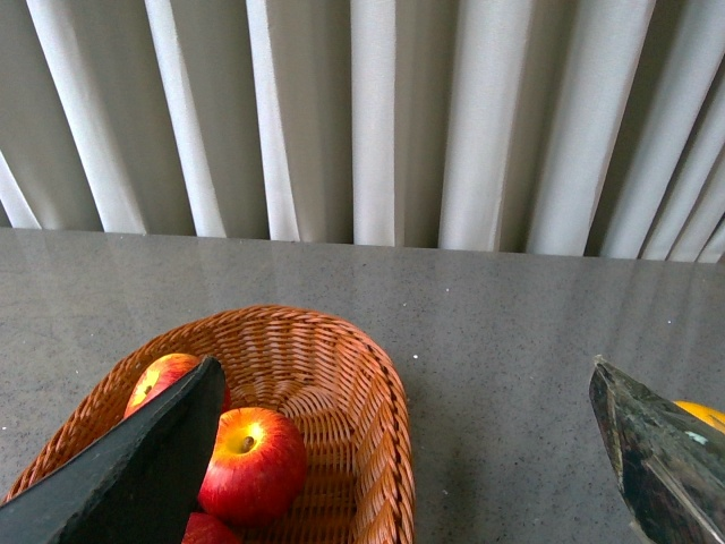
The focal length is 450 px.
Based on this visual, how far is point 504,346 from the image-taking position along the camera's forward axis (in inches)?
19.09

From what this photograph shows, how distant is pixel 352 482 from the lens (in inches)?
13.01

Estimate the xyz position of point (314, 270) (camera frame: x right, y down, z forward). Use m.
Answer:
(-0.066, -0.012, 0.632)

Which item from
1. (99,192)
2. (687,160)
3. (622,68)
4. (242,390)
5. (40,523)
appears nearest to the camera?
(40,523)

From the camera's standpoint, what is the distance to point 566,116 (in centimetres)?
56.9

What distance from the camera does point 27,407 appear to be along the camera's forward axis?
41.8 cm

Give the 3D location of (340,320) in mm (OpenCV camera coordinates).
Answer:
(-19, 36, 403)

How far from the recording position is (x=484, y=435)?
382 millimetres

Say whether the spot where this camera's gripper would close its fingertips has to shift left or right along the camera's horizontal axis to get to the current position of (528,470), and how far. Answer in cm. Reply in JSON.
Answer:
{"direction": "right", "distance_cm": 12.2}

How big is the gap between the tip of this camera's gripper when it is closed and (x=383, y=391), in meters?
0.243

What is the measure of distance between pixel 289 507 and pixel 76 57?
60.8cm

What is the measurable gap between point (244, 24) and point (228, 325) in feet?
1.309

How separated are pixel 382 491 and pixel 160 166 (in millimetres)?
616

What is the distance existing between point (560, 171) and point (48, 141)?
2.452 ft

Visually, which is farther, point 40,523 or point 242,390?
point 242,390

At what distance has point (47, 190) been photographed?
71.4 centimetres

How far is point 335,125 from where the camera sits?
62.5 centimetres

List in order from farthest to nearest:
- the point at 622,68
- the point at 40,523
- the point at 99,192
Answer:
the point at 99,192 → the point at 622,68 → the point at 40,523

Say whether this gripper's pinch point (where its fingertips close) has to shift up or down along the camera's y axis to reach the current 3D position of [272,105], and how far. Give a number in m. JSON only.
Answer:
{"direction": "up", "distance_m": 0.239}

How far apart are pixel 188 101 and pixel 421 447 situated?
509 millimetres

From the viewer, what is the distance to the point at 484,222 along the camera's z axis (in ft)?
2.104

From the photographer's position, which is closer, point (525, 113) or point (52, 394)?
point (52, 394)

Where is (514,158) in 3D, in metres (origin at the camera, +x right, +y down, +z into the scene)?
(0.204, -0.162, 0.602)

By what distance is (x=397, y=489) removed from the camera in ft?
0.848

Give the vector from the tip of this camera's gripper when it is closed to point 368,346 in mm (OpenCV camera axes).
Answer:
(-3, 34, 271)

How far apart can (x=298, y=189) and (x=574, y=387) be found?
1.390 feet
